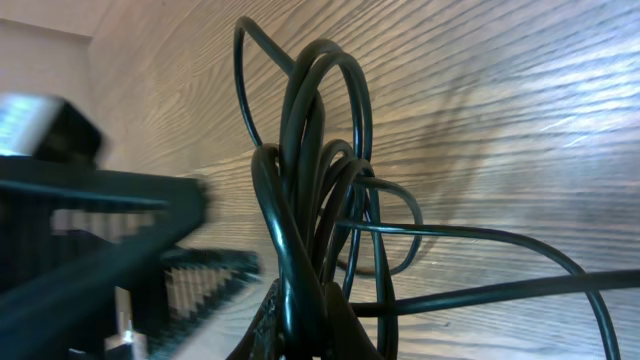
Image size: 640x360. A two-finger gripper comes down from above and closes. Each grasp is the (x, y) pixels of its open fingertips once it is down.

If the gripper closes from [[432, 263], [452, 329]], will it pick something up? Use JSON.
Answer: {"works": true}

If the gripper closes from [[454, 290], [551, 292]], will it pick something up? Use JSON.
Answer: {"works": false, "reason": "too_narrow"}

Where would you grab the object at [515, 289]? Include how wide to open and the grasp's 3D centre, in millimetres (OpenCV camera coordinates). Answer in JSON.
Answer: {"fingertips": [[495, 261], [513, 316]], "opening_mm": 35, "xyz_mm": [117, 69, 202]}

